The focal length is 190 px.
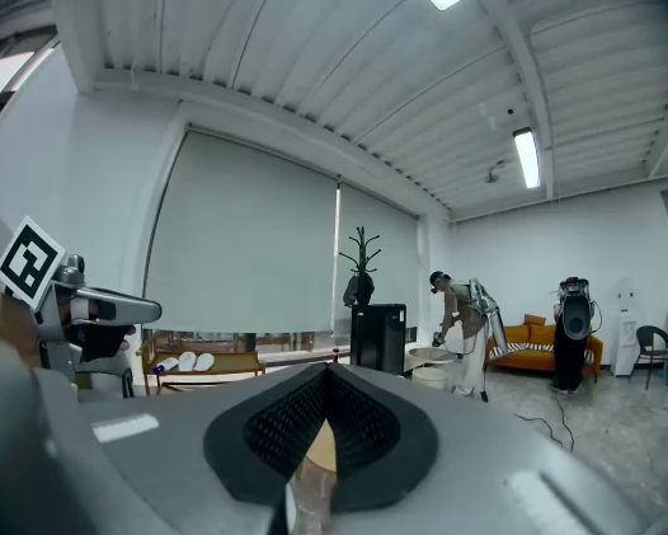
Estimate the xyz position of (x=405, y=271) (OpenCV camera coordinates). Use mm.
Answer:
(1024, 53, 2650)

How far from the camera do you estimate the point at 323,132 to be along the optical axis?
5.600 feet

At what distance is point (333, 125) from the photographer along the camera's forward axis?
1.697 meters

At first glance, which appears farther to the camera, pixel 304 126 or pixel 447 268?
pixel 447 268

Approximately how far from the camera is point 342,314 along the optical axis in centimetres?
200.8

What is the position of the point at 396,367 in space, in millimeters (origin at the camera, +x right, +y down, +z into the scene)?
(579, 918, 1599)

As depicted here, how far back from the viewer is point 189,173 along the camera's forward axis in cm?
127.2

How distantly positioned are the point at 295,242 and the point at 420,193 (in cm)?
206.5

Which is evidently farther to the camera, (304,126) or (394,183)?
(394,183)

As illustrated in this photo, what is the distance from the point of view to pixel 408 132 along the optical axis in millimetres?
1692

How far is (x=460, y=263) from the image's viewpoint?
3152mm

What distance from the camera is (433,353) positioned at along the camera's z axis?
1.994 metres

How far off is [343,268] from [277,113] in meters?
1.661

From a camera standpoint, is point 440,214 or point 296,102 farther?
point 440,214

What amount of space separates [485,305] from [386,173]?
1.846 m

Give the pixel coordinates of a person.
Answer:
(461, 320)

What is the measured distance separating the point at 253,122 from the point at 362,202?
1486 mm

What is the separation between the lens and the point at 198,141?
51.38 inches
